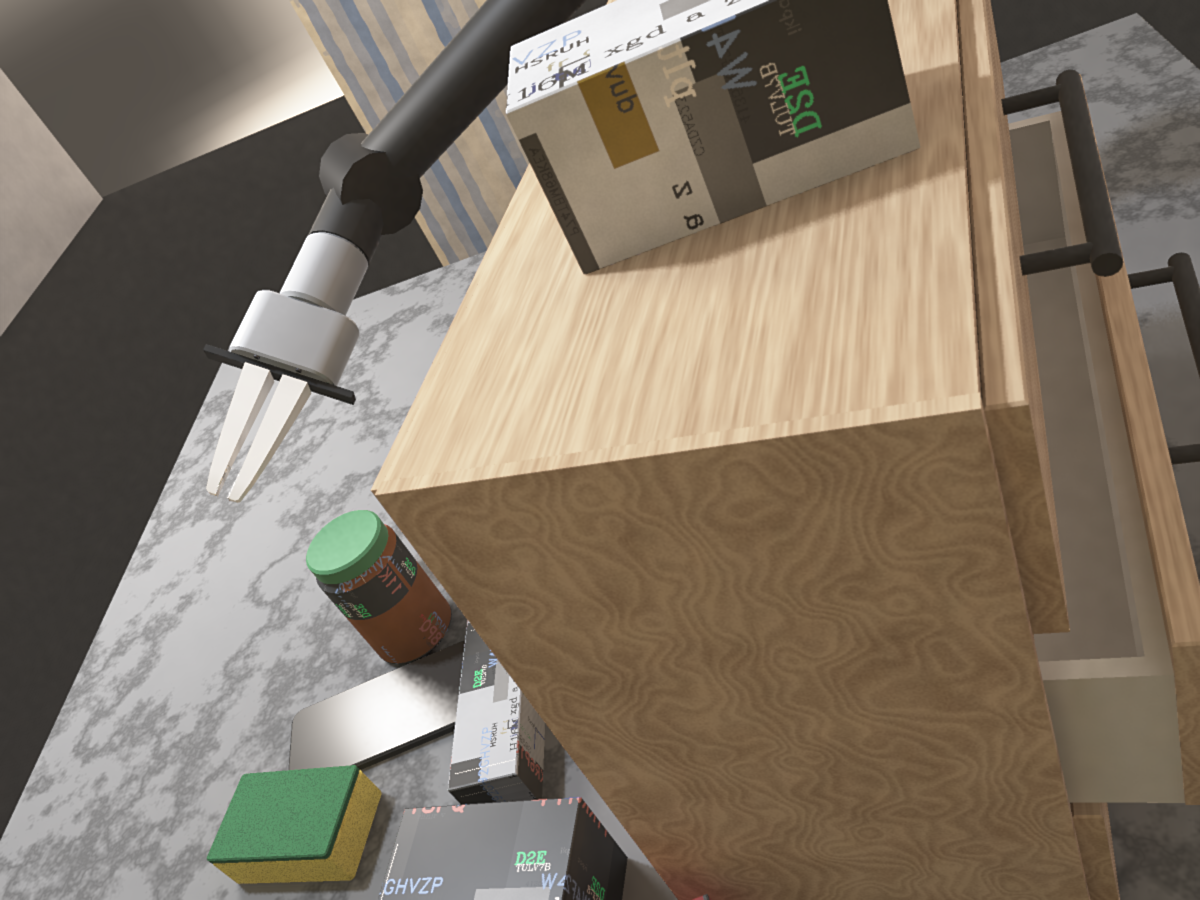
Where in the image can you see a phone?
[380,715]

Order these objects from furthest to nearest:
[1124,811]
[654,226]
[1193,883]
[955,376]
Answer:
[1124,811]
[1193,883]
[654,226]
[955,376]

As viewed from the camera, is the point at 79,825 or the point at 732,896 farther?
the point at 79,825

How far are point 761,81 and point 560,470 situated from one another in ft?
0.514

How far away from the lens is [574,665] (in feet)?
1.364

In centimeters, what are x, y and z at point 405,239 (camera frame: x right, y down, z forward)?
(-66.0, -71.5, 358.8)

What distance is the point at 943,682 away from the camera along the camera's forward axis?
0.374 metres

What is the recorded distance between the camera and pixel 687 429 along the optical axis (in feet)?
1.069

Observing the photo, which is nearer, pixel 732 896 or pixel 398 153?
pixel 732 896

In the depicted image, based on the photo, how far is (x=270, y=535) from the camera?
1028 mm

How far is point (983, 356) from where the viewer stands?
1.020 ft

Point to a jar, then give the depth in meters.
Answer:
(379, 586), 0.769 meters

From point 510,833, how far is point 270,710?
1.106ft

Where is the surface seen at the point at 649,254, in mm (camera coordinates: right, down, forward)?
(19, -76, 411)

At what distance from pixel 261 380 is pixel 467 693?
29.3 cm

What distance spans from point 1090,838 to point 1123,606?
105mm

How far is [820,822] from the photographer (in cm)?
46.5

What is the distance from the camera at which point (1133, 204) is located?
2.900 feet

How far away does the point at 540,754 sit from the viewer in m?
0.704
